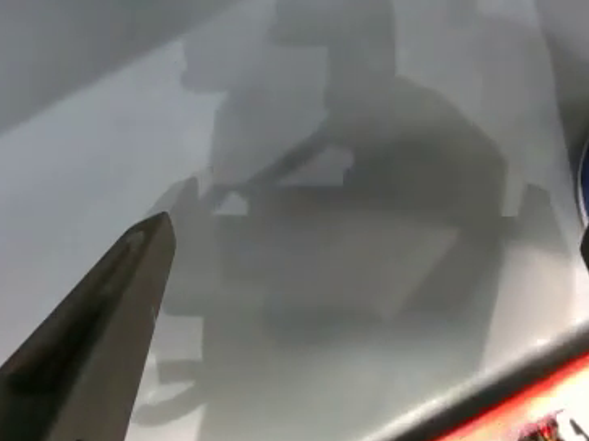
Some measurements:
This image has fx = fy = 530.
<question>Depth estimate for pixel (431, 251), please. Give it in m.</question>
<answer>In camera coordinates, pixel (431, 251) has a depth of 0.163 metres.</answer>
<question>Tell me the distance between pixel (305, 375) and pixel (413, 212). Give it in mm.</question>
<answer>In the real scene, pixel (305, 375) and pixel (413, 212) are separated by 61 millimetres, point to point.</answer>
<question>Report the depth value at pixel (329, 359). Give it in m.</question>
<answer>Pixel (329, 359) appears at a camera distance of 0.162 metres.</answer>
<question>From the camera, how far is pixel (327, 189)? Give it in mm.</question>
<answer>Relative to the camera, pixel (327, 189) sits at a depth of 168 millimetres.</answer>
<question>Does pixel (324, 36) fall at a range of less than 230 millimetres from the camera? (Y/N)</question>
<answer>Y</answer>
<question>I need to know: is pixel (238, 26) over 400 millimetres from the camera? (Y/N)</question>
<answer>N</answer>
